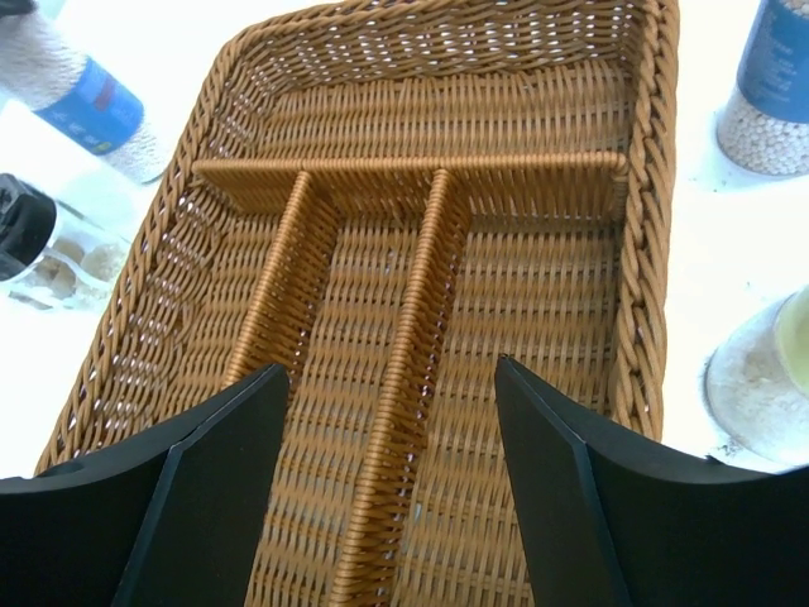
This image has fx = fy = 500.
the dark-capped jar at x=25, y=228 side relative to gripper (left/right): left
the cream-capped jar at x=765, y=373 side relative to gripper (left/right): right
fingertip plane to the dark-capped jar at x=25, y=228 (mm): 141
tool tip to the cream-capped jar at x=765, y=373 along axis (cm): 0.9
